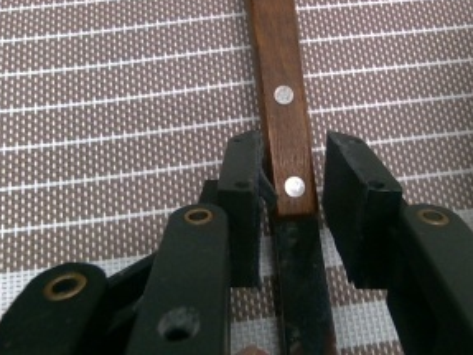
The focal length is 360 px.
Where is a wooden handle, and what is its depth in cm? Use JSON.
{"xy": [284, 162], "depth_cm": 9.4}
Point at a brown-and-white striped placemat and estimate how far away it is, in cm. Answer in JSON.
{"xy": [122, 83], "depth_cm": 11.9}
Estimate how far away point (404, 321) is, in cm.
6.8
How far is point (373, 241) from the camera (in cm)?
7.5
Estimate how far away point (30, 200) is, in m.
0.109
